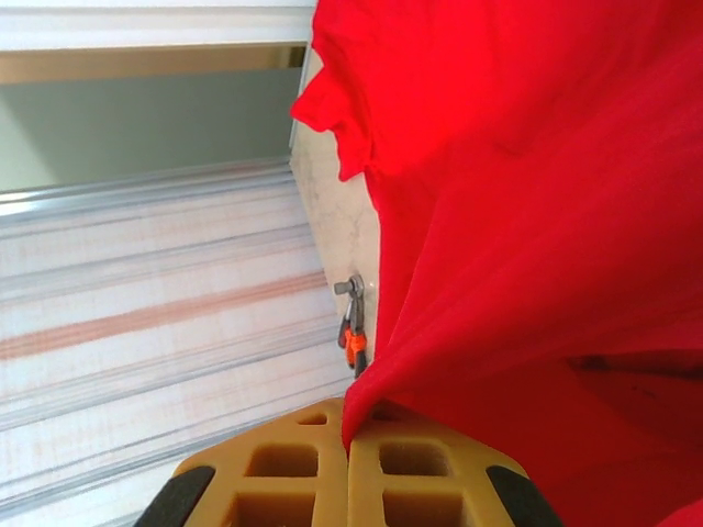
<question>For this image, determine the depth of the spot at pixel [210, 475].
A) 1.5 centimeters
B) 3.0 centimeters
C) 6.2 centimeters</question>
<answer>C)</answer>
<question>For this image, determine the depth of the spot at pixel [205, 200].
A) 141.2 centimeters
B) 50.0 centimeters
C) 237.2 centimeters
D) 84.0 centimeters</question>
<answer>D)</answer>
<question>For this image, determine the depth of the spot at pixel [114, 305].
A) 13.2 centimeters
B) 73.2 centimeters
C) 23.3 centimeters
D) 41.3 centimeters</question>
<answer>B)</answer>
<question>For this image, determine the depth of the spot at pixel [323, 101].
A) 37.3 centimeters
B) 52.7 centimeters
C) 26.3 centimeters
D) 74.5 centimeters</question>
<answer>B)</answer>
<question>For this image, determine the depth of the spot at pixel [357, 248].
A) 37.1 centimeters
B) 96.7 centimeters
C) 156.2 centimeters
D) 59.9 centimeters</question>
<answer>D)</answer>
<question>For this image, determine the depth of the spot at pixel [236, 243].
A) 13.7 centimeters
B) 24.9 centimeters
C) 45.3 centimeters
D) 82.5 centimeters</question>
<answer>D)</answer>
